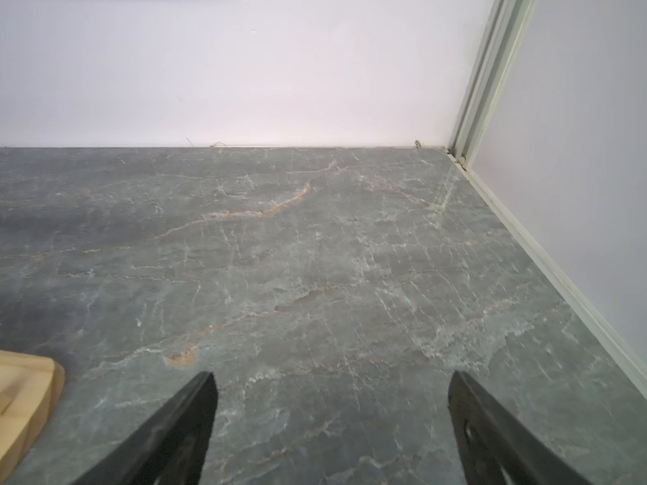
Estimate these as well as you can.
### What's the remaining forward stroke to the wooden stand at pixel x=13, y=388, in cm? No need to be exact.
4 cm

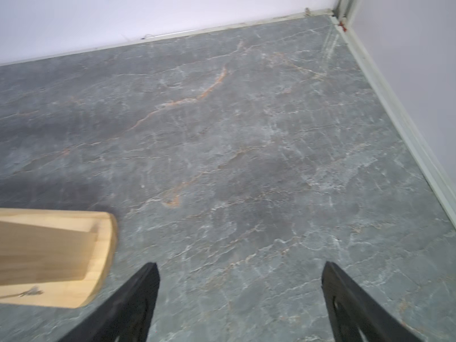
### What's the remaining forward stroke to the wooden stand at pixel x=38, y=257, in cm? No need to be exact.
4 cm

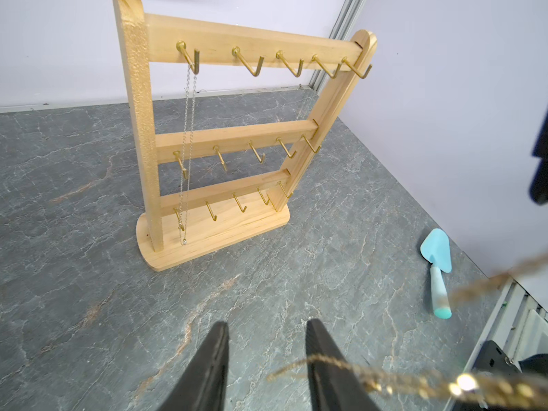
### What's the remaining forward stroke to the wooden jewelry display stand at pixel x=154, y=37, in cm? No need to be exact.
11 cm

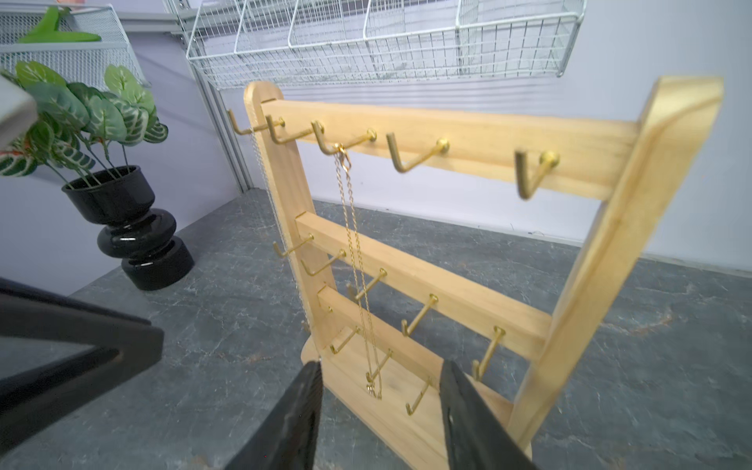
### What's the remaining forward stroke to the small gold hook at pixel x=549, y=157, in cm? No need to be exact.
3 cm

